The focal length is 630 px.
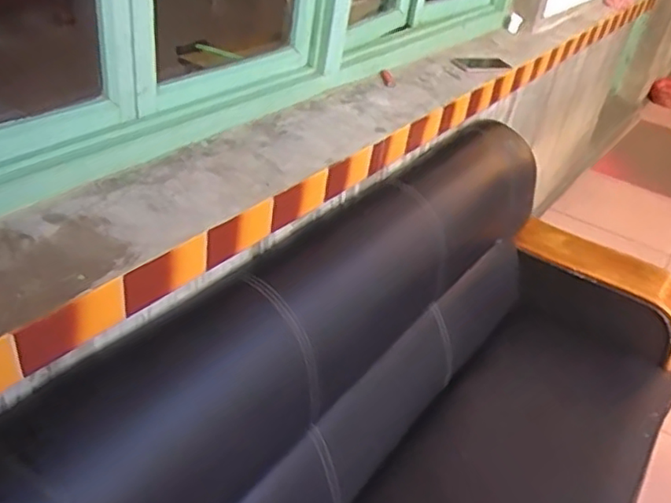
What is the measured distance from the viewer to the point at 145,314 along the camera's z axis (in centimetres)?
99.1

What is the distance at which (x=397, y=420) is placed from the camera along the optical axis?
1.470m

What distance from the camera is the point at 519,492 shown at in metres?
1.361

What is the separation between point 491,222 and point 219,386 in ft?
3.750

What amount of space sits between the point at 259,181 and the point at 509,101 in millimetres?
1393

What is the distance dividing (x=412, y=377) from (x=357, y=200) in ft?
1.475

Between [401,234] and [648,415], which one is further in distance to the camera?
[648,415]

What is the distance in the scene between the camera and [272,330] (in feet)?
3.498

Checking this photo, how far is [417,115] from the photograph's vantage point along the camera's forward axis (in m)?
1.469

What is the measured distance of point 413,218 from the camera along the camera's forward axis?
56.59 inches

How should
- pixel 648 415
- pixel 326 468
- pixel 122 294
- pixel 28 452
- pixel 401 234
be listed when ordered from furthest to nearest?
pixel 648 415 → pixel 401 234 → pixel 326 468 → pixel 122 294 → pixel 28 452

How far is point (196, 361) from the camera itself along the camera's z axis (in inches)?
37.44

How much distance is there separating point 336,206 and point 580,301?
0.912 m

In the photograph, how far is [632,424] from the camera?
164.5cm

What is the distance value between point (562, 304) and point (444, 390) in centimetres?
49.5

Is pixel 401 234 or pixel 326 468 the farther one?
pixel 401 234

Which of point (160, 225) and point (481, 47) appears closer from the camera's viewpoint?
point (160, 225)

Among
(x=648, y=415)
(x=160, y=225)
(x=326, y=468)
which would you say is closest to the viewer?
(x=160, y=225)

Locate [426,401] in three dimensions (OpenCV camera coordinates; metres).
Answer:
(0.231, 0.379, 1.571)

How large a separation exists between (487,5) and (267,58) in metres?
1.187

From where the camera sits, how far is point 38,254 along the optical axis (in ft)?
2.753

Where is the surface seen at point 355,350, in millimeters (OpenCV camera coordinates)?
(43, 206, 1283)

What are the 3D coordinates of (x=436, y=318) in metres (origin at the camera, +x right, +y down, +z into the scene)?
(0.245, 0.165, 1.521)
